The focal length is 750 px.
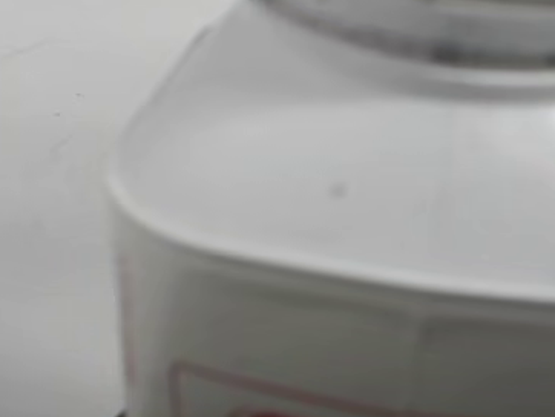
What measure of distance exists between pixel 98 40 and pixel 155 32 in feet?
0.095

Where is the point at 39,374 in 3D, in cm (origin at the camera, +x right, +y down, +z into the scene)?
(-5.3, 3.7, 17.6)

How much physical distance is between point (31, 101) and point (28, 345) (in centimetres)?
14.2

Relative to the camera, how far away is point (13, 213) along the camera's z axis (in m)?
0.233

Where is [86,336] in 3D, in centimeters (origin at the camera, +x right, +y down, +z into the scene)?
(-4.6, 3.1, 18.8)

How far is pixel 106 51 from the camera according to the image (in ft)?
1.152

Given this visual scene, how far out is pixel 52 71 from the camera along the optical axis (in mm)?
327

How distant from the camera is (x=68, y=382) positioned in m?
0.174

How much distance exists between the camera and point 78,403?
0.553 ft

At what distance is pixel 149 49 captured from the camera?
0.357 meters

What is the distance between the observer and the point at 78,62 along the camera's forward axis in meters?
0.339

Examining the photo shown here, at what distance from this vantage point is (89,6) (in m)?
0.401

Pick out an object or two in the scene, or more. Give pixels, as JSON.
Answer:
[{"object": "yili changqing bottle", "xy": [426, 322]}]

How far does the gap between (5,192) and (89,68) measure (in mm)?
106
